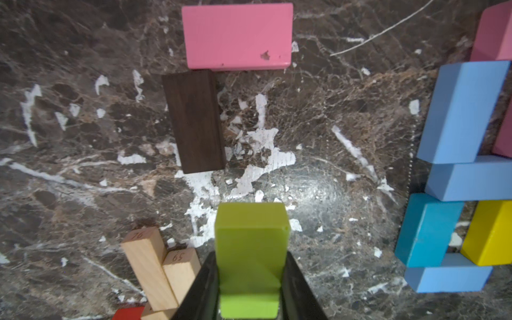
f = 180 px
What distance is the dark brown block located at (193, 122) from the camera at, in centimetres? 11.3 centimetres
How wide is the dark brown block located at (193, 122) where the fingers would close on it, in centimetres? 3.0 centimetres
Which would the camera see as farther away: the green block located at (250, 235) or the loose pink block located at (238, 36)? the loose pink block
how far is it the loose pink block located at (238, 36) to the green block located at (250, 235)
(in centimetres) 9.8 centimetres
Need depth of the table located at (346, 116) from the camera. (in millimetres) 129 millimetres
